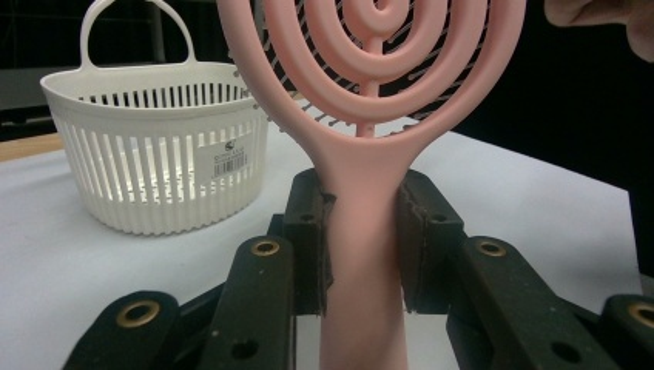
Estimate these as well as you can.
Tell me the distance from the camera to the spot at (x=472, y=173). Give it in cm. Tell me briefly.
I'd say 42.8 cm.
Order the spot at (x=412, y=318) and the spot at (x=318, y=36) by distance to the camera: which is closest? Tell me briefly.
I'd say the spot at (x=318, y=36).
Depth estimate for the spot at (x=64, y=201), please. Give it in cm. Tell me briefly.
27.3 cm.
